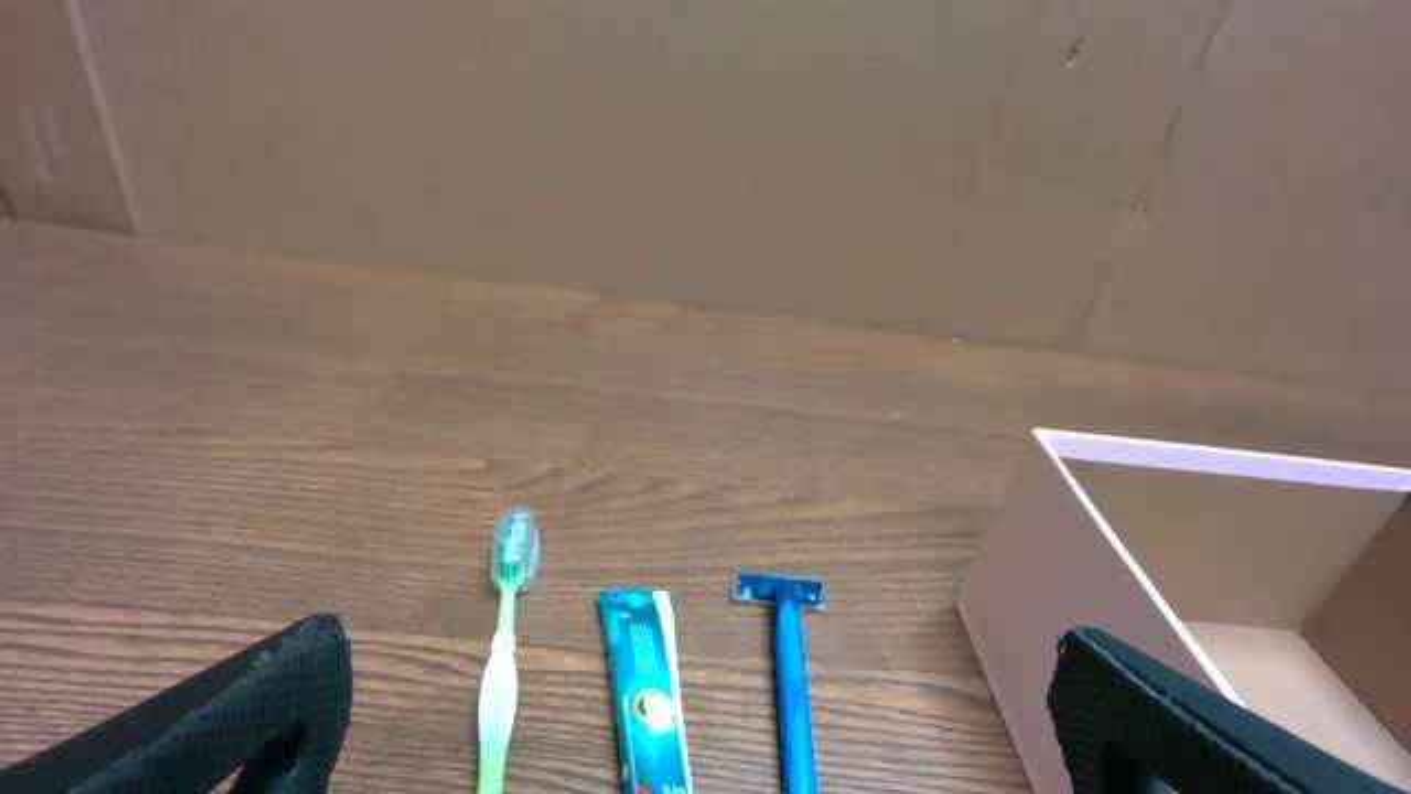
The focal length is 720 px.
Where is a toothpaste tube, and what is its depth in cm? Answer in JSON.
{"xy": [640, 618], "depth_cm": 30.1}
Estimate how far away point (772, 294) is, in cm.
61.4
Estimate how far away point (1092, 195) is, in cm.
57.3
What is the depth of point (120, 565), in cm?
29.7
